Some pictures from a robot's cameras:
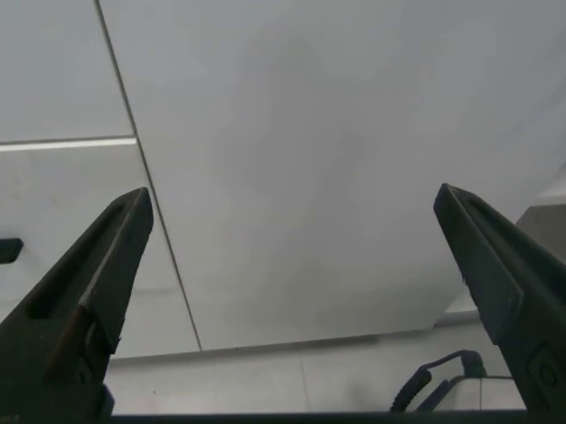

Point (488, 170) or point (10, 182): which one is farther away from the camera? It would be point (488, 170).
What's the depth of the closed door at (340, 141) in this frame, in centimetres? Somewhere near 31.1 centimeters.
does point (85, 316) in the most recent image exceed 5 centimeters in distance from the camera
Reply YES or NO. YES
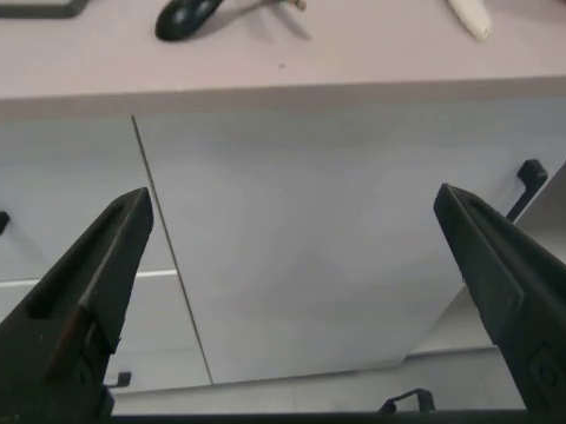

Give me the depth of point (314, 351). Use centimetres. Roughly 72.0 centimeters.
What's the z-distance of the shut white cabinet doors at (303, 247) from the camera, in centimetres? The shut white cabinet doors at (303, 247) sits about 43.6 centimeters away.
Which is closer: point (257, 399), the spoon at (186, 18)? The spoon at (186, 18) is the nearer one.
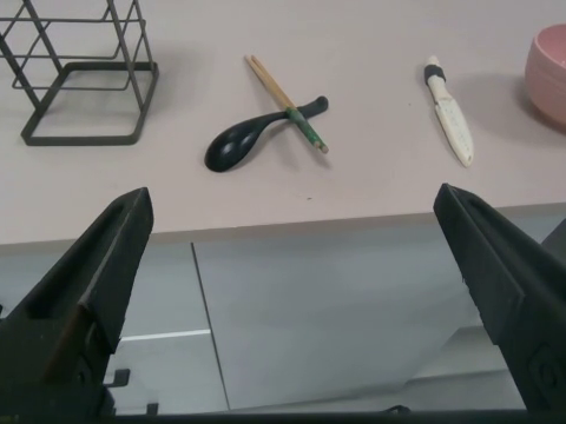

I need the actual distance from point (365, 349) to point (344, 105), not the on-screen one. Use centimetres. Roughly 42.3 centimeters.
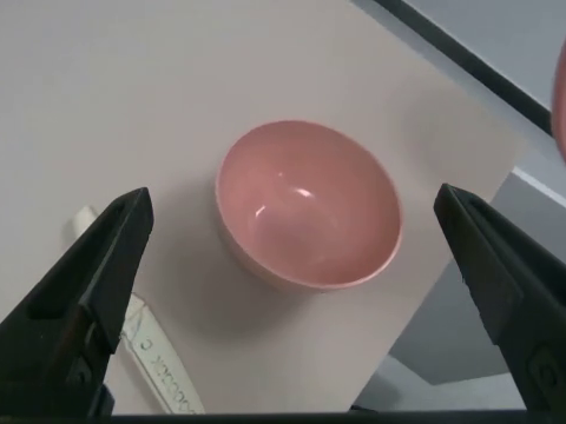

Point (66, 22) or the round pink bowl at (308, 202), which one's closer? The round pink bowl at (308, 202) is nearer the lens.
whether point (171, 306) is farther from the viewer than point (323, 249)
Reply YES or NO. NO
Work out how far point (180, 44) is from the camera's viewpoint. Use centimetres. 42.6 centimeters from the camera.
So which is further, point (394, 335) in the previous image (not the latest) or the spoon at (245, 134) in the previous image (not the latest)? I think point (394, 335) in the previous image (not the latest).
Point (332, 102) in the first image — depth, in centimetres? I'd estimate 28.0 centimeters.
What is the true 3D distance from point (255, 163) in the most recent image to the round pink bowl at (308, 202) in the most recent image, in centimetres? Roughly 5.7 centimeters.
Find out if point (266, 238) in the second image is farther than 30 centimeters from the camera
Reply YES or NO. YES
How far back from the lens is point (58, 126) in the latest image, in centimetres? Estimated at 32.9 centimeters.
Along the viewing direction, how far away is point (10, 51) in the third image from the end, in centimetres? Maybe 26.5 centimeters.
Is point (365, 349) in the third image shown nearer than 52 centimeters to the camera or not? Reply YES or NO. NO
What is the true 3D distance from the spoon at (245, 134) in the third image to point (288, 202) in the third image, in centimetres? Estimated: 8.1 centimeters.
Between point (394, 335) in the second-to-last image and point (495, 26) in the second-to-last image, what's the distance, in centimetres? Estimated: 52.8 centimeters.
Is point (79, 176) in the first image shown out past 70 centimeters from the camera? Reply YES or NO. NO
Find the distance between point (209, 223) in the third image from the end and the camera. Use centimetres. 38.1 centimeters or so.
